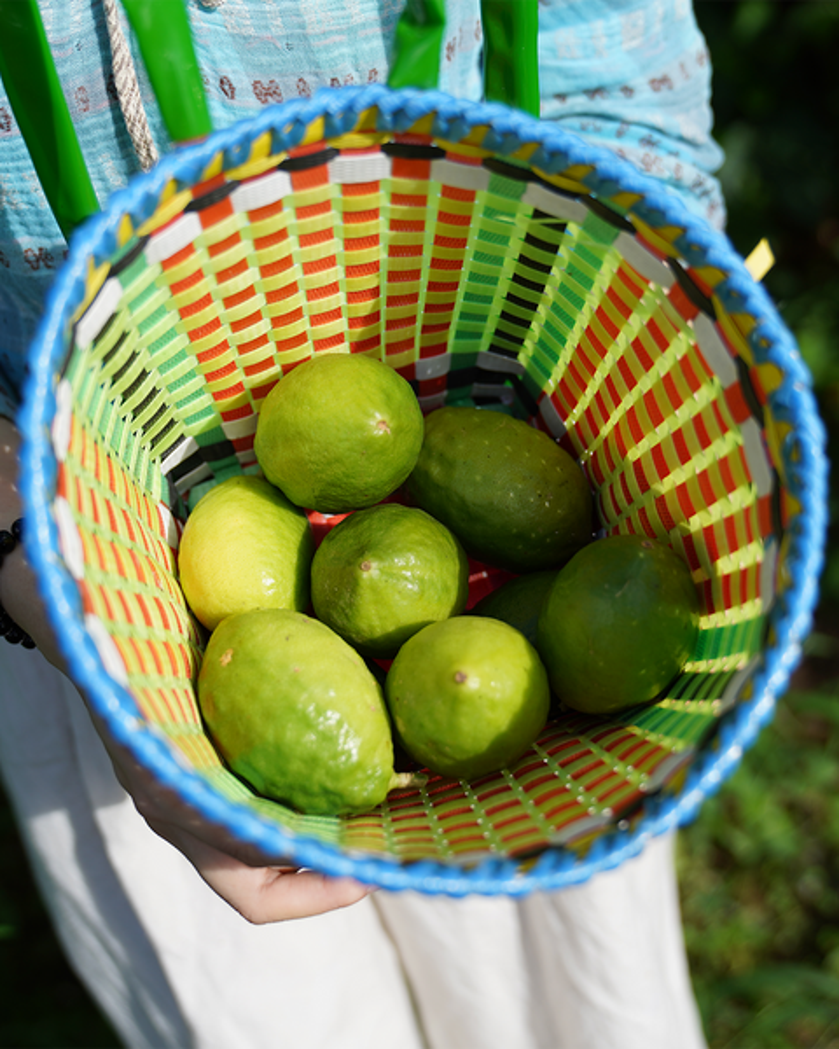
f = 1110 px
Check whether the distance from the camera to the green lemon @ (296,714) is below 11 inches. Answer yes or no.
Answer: No.
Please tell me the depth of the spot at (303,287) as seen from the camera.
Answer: I'd say 17.1 inches.
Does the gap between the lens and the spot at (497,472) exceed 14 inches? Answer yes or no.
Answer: Yes.
